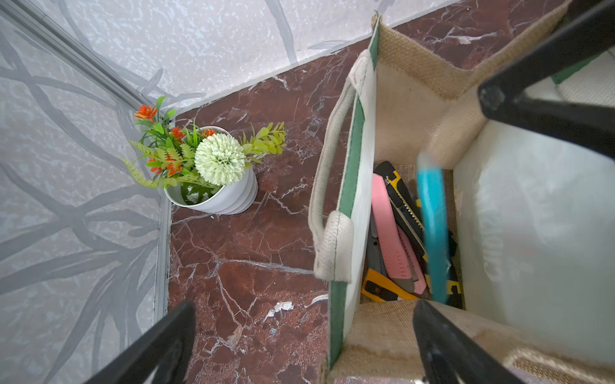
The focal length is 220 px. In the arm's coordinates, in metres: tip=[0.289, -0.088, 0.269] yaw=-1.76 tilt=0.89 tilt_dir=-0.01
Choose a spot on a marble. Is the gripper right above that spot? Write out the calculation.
Marble: pixel (242, 259)
Spot straight below the gripper: (343, 295)
Error right in the image: about -0.175 m
Error up in the image: about 0.054 m
Image right, in the arm's axes = (cos(yaw), sin(yaw)) = (cos(-1.76), sin(-1.76)) = (-0.188, -0.982)
Image up, in the arm's axes = (-sin(yaw), cos(yaw)) = (0.982, -0.188)
Move = error right * image right + error up * image up = -0.175 * (-0.188, -0.982) + 0.054 * (0.982, -0.188) = (0.086, 0.162) m
Goal = tip + move = (0.289, -0.088) + (0.086, 0.162) = (0.375, 0.074) m
Length of the move = sqrt(0.086^2 + 0.162^2) = 0.183 m
Lined up (within 0.02 m)? 0.183 >= 0.02, so no
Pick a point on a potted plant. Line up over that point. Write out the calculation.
Potted plant: pixel (199, 163)
Spot straight below the gripper: (343, 295)
Error right in the image: about -0.157 m
Error up in the image: about 0.144 m
Image right, in the arm's axes = (cos(yaw), sin(yaw)) = (cos(-1.76), sin(-1.76)) = (-0.188, -0.982)
Image up, in the arm's axes = (-sin(yaw), cos(yaw)) = (0.982, -0.188)
Move = error right * image right + error up * image up = -0.157 * (-0.188, -0.982) + 0.144 * (0.982, -0.188) = (0.171, 0.127) m
Goal = tip + move = (0.289, -0.088) + (0.171, 0.127) = (0.460, 0.039) m
Length of the move = sqrt(0.171^2 + 0.127^2) = 0.213 m
Lined up already (within 0.02 m)? 0.213 >= 0.02, so no
